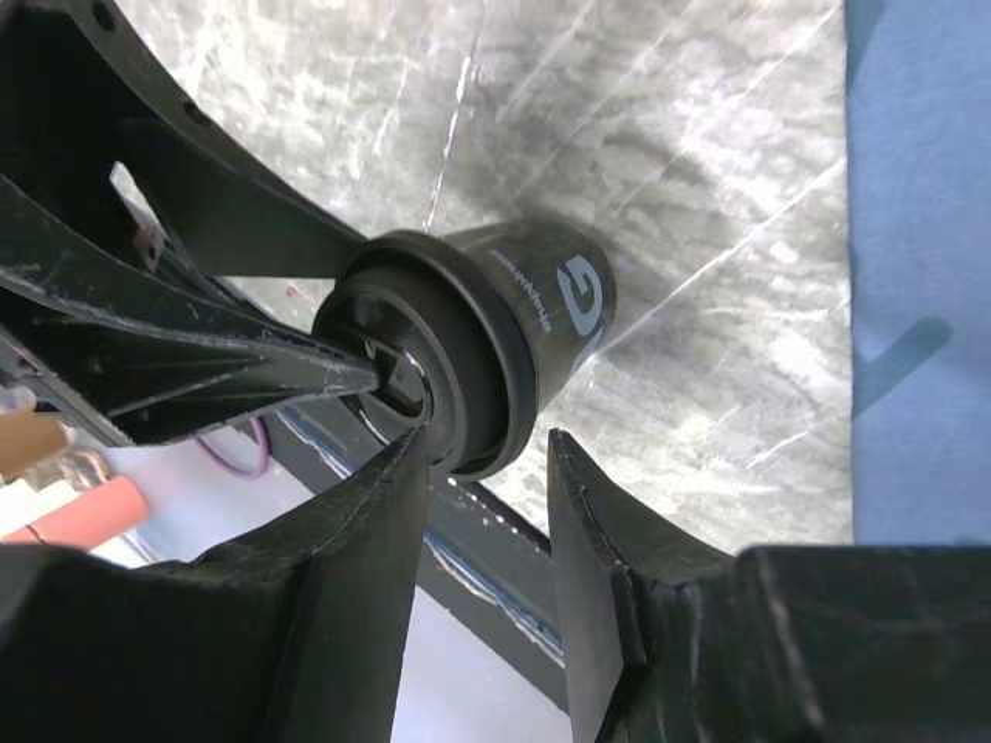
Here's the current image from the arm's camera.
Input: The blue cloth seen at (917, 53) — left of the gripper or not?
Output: No.
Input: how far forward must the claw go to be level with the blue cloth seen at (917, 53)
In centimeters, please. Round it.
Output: About 10 cm.
